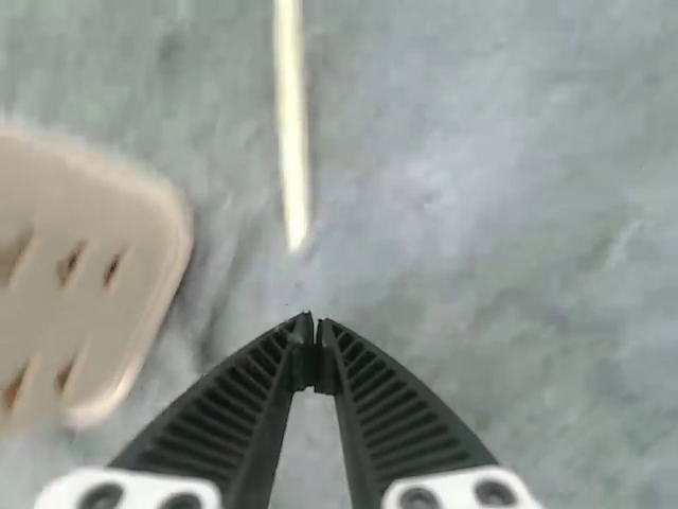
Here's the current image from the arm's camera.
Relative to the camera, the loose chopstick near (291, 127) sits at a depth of 145 mm.
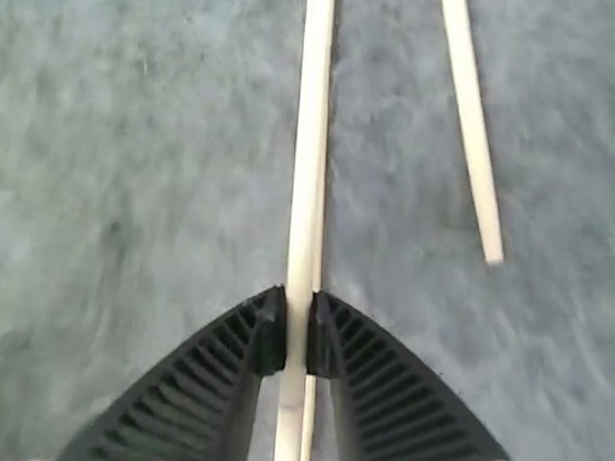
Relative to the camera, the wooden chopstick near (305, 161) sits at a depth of 150 mm.
